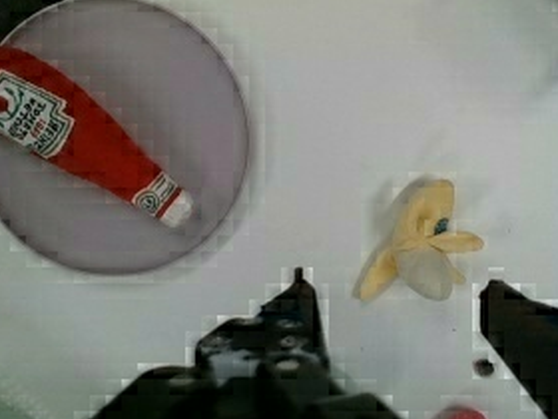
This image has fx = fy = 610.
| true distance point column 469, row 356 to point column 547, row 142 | 214 mm |
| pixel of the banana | column 419, row 250 |
